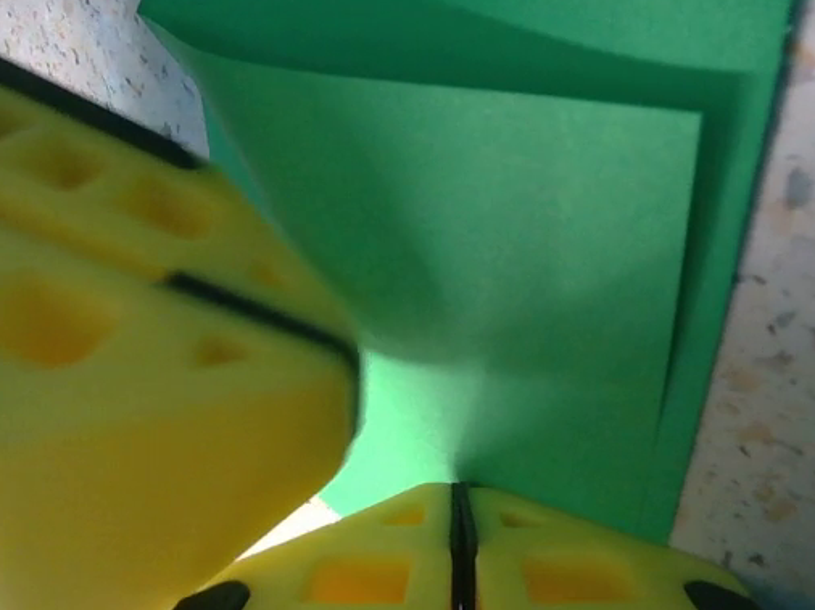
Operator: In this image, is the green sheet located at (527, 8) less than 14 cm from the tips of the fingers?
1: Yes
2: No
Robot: 1
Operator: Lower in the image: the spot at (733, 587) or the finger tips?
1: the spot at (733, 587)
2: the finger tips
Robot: 1
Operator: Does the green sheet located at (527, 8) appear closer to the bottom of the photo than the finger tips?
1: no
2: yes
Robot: 1
